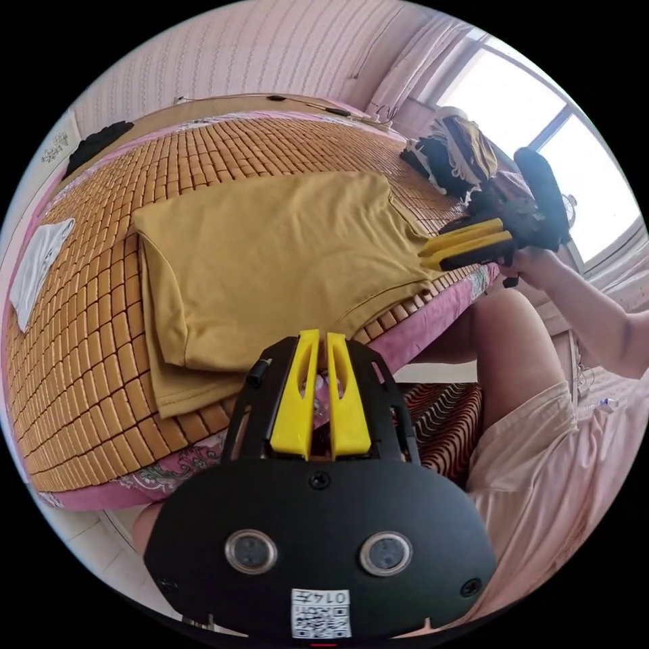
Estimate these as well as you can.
Prompt: farther from camera: the point at (349, 164) than the point at (208, 310)?
Response: Yes.

Prompt: farther from camera: the point at (342, 313) than the point at (420, 282)?
Response: No.

Prompt: Can you estimate how far the point at (420, 282) is from the point at (342, 313)?
Response: 15.4 centimetres.

Prompt: please estimate depth for the point at (463, 450)
Response: 23.2 centimetres.

Prompt: Distance between the point at (301, 245) and the point at (463, 450) please
Response: 41.6 centimetres.

Prompt: What's the distance to the point at (301, 245) from the camera position?
Response: 25.5 centimetres.

Prompt: camera to the point at (257, 247) distance pls
Response: 23.3 centimetres.

